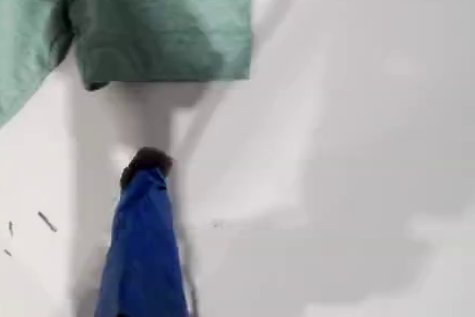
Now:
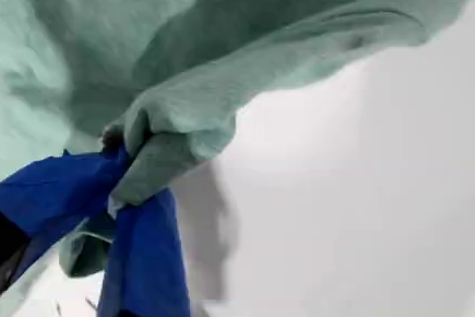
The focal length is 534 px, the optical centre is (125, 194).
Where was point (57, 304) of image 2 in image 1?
[6, 222]
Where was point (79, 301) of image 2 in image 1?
[29, 215]
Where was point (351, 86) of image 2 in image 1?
out of view
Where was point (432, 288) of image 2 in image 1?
[369, 172]
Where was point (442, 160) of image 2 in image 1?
[371, 29]
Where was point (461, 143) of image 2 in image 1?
[386, 11]
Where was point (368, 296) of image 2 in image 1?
[309, 187]
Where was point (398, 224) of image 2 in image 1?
[333, 103]
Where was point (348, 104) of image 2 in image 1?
out of view
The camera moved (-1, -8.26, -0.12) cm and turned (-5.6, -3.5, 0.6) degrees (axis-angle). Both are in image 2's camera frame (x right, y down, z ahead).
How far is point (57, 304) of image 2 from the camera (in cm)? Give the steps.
In image 1: (6, 222)
Lens distortion: small
Corrected for the turn = (6, 222) rotated by (5.6, 3.5, -0.6) degrees = (40, 171)
Disparity in y = 171 − 304 = -133 px
Pixels from centre = 171 − 194 = -23 px
Depth = (focal length × move down − pixels from centre × move ahead) ÷ disparity = (534 × (-8.26) − (-23) × (-0.12)) ÷ (-133) = (-4410.84 − 2.76) ÷ (-133) = -4413.6 ÷ (-133) = 33.2 cm
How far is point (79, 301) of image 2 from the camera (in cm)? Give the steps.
In image 1: (29, 215)
Lens distortion: small
Corrected for the turn = (29, 215) rotated by (5.6, 3.5, -0.6) degrees = (62, 164)
Disparity in y = 164 − 301 = -137 px
Pixels from centre = 164 − 194 = -30 px
Depth = (focal length × move down − pixels from centre × move ahead) ÷ disparity = (534 × (-8.26) − (-30) × (-0.12)) ÷ (-137) = (-4410.84 − 3.6) ÷ (-137) = -4414.44 ÷ (-137) = 32.2 cm
